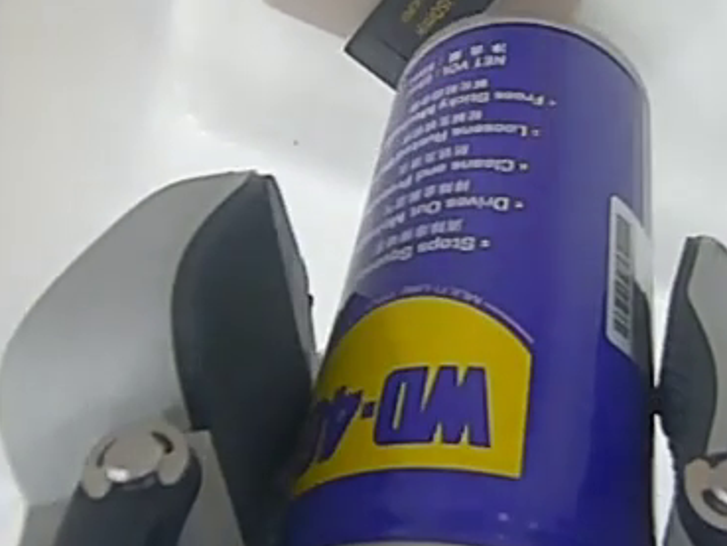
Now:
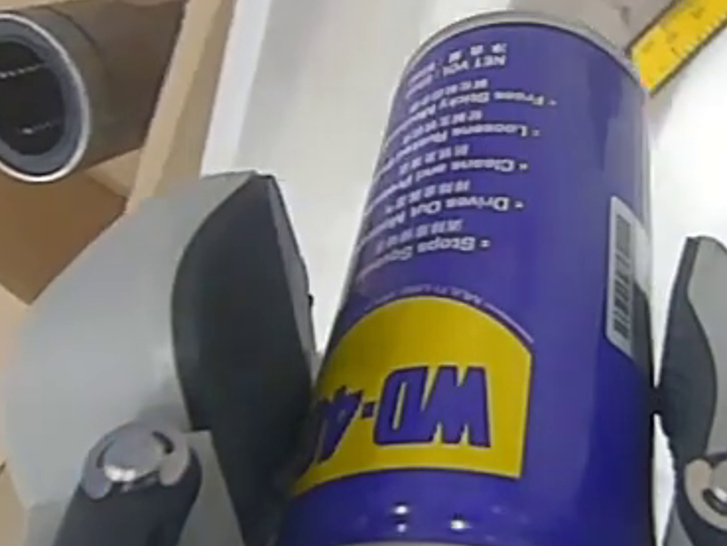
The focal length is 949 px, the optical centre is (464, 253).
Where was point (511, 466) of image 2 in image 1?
moved
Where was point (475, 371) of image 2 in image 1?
moved
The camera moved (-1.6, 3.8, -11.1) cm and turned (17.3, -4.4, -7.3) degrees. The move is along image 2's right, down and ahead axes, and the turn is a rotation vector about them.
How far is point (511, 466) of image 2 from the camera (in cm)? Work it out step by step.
Same point in image 1: it moved, so can't triangulate
Depth by eye: about 10.1 cm
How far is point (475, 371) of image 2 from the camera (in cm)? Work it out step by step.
Same point in image 1: it moved, so can't triangulate
Depth by eye: about 10.8 cm
